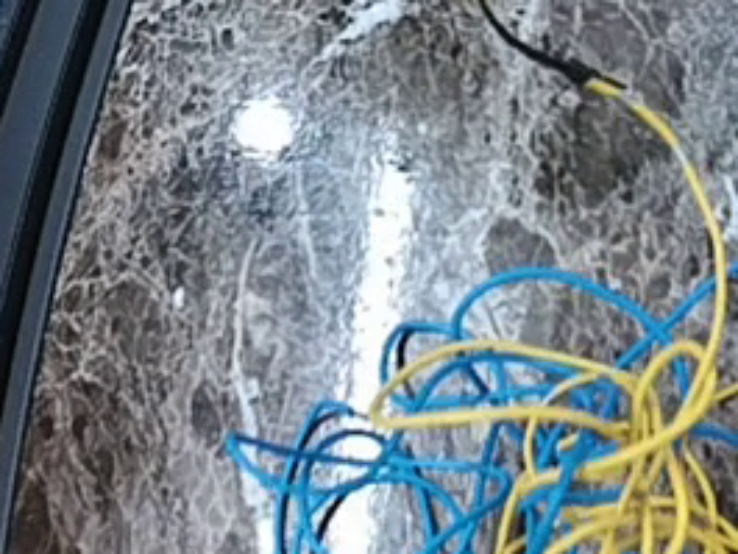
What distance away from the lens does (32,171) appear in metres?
0.276

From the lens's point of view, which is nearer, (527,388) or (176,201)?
(527,388)

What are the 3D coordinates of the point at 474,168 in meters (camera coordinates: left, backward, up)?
(-0.026, -0.228, 0.026)

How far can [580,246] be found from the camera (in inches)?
8.43

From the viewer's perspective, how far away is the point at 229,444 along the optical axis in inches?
9.05

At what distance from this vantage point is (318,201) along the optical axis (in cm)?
24.0

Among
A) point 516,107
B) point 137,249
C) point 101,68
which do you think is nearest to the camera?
point 516,107

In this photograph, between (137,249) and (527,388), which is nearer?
(527,388)

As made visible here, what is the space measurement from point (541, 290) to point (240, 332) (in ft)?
0.247

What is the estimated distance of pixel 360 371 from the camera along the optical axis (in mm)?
224

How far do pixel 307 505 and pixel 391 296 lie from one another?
2.09 inches

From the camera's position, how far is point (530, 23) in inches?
9.22

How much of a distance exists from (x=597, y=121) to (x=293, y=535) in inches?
4.79

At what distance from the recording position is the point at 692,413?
0.192 meters

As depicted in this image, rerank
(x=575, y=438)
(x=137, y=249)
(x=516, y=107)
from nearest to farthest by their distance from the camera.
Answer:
(x=575, y=438)
(x=516, y=107)
(x=137, y=249)

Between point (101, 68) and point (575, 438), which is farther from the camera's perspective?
point (101, 68)

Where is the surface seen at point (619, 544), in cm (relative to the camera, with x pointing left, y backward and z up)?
(-5.1, -19.3, -5.8)

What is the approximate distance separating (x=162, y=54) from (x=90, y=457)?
4.55 inches

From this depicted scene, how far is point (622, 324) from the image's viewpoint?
206mm

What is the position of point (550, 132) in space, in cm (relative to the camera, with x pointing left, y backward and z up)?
(-4.3, -22.4, 3.5)

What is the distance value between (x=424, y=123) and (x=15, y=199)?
12.8 centimetres

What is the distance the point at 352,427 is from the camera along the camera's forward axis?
0.221m
